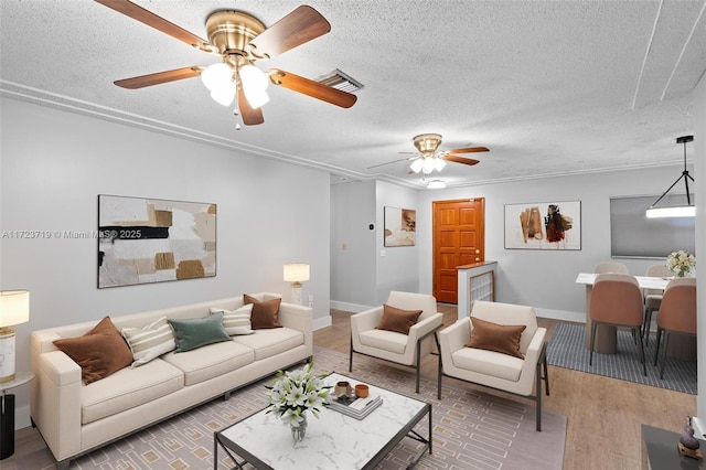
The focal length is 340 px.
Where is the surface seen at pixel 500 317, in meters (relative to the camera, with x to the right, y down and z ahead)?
(1.41, 0.79, 3.30)

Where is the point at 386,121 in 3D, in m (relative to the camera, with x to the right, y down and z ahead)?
(0.32, -1.07, 3.25)

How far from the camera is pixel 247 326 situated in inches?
144

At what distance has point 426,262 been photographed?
753cm

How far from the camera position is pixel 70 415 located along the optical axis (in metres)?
2.19

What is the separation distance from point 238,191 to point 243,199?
0.37 ft

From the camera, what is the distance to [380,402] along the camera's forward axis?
7.71 ft

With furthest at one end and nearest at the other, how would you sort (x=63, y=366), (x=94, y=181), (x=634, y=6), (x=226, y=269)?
(x=226, y=269), (x=94, y=181), (x=63, y=366), (x=634, y=6)

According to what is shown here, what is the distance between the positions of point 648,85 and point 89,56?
12.3 ft

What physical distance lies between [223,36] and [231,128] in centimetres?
182

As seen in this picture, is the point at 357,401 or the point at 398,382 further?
the point at 398,382

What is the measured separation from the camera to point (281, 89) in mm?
2596

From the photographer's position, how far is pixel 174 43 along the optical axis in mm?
1965

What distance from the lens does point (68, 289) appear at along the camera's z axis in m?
2.97

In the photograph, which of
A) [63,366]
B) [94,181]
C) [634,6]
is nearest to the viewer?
[634,6]

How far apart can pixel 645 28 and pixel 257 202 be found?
3.98m

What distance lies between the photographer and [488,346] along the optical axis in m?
3.07

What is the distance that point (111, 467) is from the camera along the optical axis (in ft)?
7.31

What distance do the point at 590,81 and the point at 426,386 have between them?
2.91 metres

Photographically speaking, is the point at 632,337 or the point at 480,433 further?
the point at 632,337

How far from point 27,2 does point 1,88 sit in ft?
4.47

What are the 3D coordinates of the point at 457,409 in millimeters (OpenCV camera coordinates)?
(891, 1494, 2938)

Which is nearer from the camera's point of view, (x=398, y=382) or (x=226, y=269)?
(x=398, y=382)
